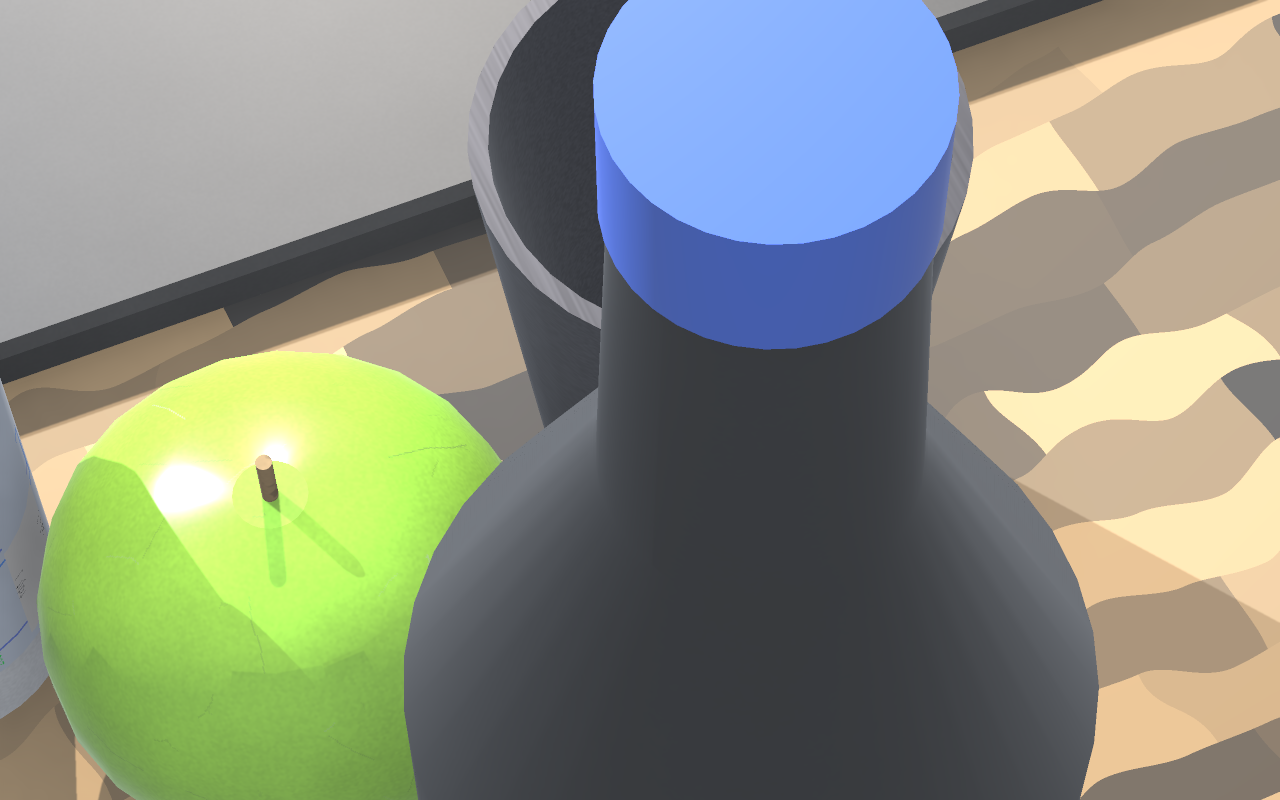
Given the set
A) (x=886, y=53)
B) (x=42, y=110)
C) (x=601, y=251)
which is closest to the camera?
(x=886, y=53)

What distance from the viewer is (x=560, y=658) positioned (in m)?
0.37

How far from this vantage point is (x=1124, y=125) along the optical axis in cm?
65.7

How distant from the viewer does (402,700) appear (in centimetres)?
54.2

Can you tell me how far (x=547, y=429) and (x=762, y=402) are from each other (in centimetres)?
7.7

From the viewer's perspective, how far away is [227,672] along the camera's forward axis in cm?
53.6

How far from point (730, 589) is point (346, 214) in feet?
0.97

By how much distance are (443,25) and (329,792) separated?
0.17m

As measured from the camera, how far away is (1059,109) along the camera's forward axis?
65.9cm

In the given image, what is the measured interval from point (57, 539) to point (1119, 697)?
0.17m

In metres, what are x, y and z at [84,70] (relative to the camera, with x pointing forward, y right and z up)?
(0.650, -0.098, 0.058)

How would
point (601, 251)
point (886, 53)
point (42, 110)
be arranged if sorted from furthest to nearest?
1. point (42, 110)
2. point (601, 251)
3. point (886, 53)

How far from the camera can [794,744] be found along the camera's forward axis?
1.186 ft

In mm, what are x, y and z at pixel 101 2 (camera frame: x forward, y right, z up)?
(657, -96, 71)

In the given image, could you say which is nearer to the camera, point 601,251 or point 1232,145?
point 601,251

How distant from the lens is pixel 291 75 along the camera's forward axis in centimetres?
64.9

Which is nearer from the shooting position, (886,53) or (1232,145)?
(886,53)

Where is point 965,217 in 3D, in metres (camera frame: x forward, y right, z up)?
(0.648, 0.057, 0.032)

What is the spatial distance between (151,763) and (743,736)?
0.21 meters

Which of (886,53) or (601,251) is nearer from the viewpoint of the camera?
(886,53)

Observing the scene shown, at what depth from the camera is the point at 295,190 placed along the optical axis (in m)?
0.64

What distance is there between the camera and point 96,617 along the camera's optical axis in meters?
0.55
